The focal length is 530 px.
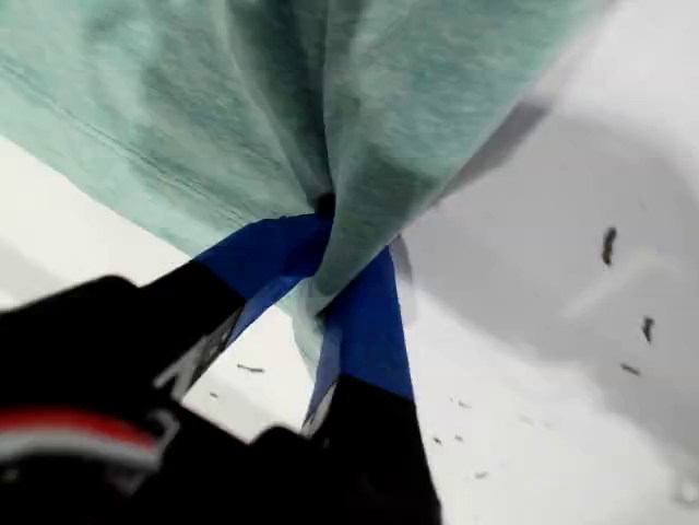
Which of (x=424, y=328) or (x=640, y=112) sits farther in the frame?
(x=424, y=328)

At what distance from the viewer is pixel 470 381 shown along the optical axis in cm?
19.9

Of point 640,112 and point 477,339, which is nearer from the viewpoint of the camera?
point 640,112

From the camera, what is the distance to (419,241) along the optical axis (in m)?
0.16

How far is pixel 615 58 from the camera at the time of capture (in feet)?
0.37

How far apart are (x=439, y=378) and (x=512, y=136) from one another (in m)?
0.11

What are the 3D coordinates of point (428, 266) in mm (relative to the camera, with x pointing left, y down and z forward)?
(-26, 1, 165)

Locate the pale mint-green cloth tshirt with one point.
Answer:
[272, 98]

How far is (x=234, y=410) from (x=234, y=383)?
0.03m

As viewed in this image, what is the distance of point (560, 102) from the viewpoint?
122 mm

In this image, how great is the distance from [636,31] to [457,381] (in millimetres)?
131

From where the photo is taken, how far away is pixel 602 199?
0.442ft

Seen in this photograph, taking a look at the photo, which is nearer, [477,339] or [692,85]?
[692,85]

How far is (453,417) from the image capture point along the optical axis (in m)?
0.22

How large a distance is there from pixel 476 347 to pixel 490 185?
0.222 feet

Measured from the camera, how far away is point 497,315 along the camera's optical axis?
173mm

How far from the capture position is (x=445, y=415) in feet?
0.72

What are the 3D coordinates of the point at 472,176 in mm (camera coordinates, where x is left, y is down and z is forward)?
(-33, -22, 140)
